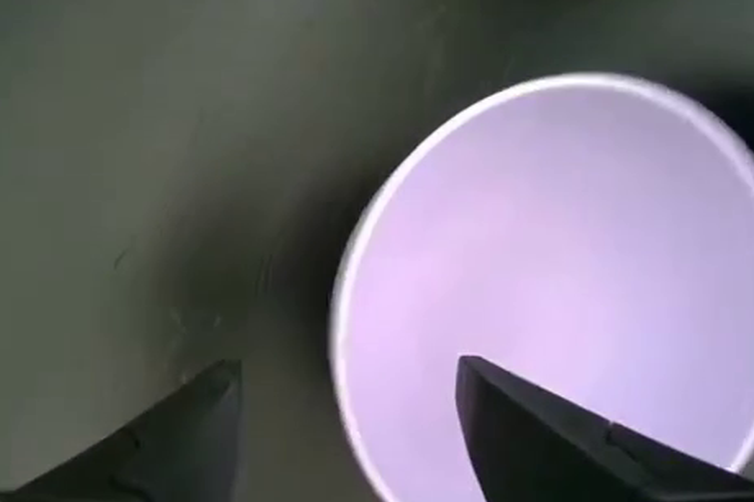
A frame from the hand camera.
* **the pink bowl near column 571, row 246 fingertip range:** 5.9 inches
